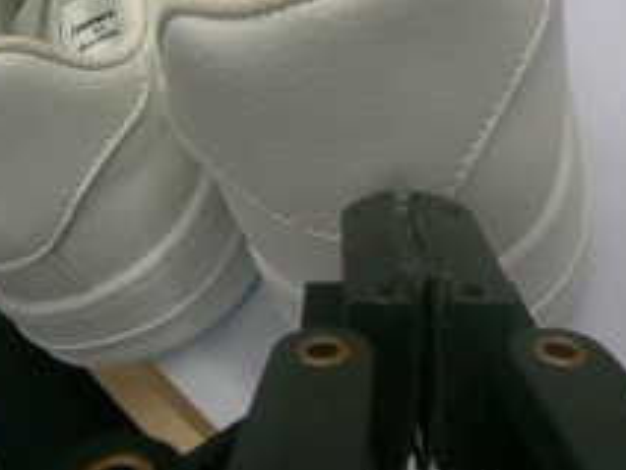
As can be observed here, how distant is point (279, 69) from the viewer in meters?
0.103

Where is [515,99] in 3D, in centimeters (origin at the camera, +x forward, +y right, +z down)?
(9.4, 3.1, -2.1)

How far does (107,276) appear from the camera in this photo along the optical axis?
16.5 cm

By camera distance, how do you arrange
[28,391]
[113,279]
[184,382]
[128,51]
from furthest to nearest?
[28,391]
[184,382]
[113,279]
[128,51]

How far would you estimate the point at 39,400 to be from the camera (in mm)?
313

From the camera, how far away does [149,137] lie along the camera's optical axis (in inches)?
5.92

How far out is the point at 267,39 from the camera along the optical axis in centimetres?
9.9

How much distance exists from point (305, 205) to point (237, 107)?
0.021 m

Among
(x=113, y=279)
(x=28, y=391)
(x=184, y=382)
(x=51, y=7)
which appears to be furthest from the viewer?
(x=28, y=391)

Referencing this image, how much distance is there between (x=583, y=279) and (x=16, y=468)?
0.261 meters

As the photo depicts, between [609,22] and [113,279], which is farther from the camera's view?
[609,22]

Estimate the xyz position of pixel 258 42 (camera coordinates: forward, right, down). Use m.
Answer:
(0.100, -0.008, -0.030)

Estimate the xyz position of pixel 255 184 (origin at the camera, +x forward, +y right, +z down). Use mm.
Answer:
(123, -11, -10)

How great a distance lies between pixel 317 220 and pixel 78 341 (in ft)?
0.322

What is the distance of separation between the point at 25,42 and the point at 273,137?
0.055 metres

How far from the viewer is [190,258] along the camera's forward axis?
172 millimetres

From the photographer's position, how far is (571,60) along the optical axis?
8.03 inches

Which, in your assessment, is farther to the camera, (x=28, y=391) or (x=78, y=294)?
(x=28, y=391)

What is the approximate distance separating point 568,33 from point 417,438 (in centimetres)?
17.4

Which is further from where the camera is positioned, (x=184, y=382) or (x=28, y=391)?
(x=28, y=391)

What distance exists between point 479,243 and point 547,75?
0.097ft

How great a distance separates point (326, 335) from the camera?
0.076 meters

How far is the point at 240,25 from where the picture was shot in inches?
3.91
